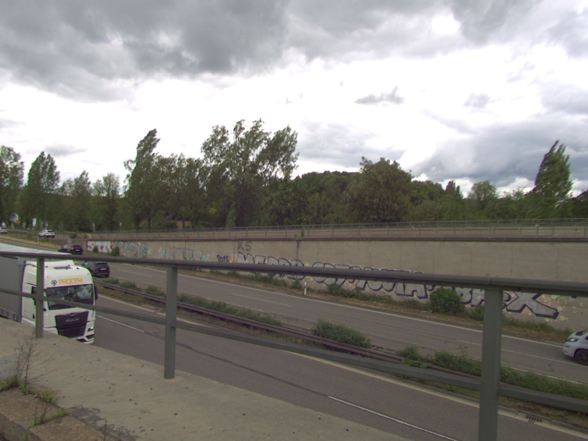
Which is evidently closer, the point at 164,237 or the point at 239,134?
the point at 164,237

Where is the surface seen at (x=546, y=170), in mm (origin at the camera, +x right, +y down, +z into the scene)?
(20365, -3915, 38912)

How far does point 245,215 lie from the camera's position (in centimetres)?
7452

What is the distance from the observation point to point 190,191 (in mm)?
69139

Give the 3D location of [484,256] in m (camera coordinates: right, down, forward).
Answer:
(12.85, 2.36, 32.15)

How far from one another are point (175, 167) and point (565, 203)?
160 ft

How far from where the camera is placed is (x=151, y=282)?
41.8m

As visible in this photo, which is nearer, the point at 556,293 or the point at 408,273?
the point at 556,293

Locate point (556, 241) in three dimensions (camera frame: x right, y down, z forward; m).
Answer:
(16.19, 1.27, 29.82)

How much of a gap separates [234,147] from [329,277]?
4107cm

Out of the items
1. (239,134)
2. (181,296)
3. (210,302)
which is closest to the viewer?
(181,296)

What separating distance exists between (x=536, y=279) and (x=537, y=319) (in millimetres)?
2486

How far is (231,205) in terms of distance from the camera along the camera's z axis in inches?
2780

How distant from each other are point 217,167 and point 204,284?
101ft

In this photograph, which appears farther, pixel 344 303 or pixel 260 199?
pixel 260 199

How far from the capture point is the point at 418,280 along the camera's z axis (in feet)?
114

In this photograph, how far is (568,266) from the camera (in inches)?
1160

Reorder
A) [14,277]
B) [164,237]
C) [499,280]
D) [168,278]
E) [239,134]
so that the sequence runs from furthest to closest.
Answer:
[239,134]
[164,237]
[168,278]
[499,280]
[14,277]

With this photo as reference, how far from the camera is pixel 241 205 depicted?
220 feet

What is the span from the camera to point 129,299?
31765mm

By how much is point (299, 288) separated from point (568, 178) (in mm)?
26107

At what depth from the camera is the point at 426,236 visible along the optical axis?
4110 cm

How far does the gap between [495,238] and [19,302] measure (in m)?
28.9
